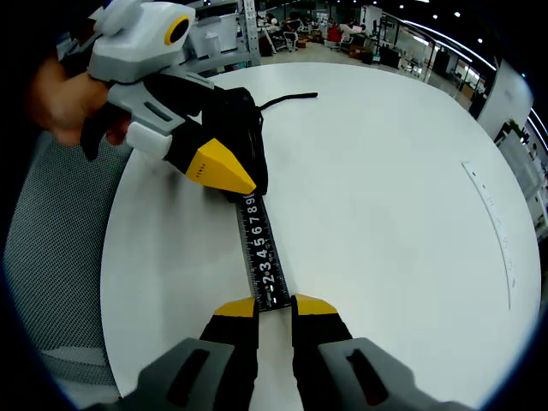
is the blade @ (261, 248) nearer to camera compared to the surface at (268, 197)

yes

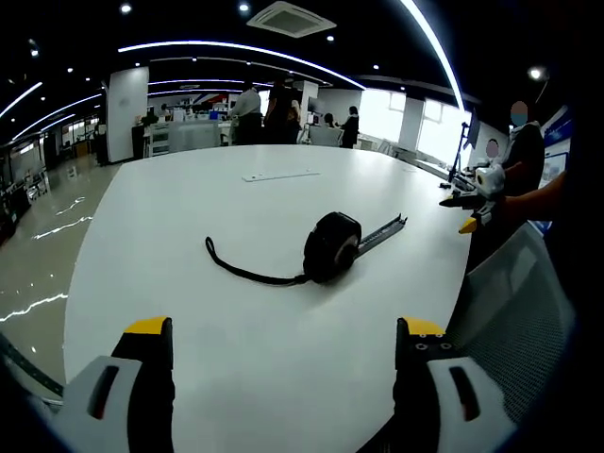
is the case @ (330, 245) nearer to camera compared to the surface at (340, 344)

no

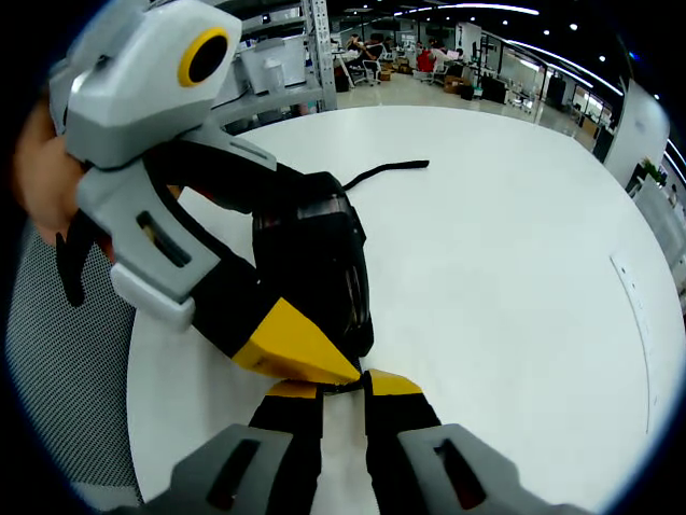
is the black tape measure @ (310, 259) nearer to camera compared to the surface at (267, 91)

yes

